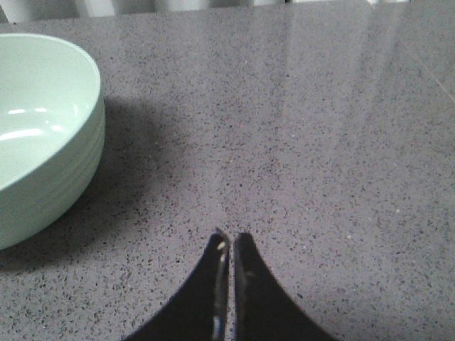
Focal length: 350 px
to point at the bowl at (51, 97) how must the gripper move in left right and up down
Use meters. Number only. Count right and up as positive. (-0.164, 0.013)
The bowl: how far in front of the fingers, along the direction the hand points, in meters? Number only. 0.232
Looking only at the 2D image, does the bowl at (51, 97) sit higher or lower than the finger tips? higher
